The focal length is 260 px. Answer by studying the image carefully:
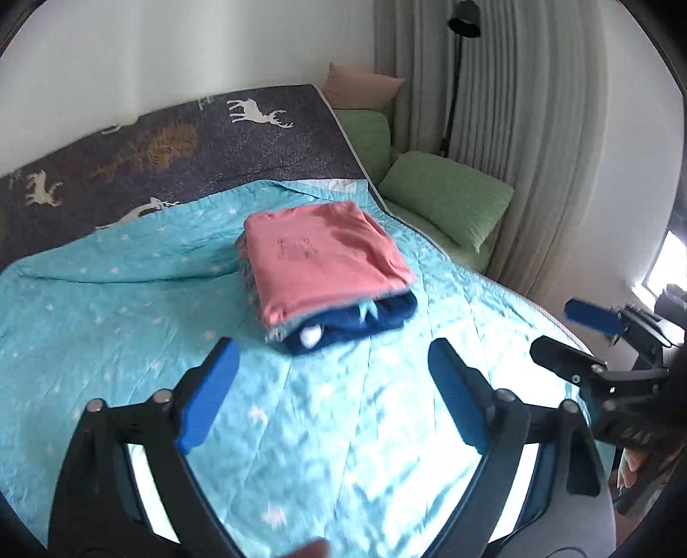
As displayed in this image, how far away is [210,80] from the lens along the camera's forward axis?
30.82 inches

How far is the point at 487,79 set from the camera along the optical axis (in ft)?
2.157

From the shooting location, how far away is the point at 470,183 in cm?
82.6

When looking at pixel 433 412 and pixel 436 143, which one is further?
pixel 436 143

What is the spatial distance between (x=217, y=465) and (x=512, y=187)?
114.9cm

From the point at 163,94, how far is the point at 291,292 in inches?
42.70

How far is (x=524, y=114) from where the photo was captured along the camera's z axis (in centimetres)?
61.2

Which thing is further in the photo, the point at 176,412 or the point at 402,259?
the point at 402,259

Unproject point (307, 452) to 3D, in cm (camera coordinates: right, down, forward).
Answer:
(-2.6, 18.4, 22.7)

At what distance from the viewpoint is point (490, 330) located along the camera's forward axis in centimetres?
40.8

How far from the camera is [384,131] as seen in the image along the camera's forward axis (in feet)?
3.750

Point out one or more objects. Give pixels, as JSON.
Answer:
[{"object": "turquoise star-print quilt", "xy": [129, 309]}]

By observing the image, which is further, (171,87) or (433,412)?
(171,87)

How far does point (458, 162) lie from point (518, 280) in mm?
568

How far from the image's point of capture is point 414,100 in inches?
38.89

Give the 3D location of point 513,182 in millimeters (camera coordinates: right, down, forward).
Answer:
(695, -353, 799)

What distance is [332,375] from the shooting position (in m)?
0.315

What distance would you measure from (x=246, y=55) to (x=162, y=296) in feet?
3.277
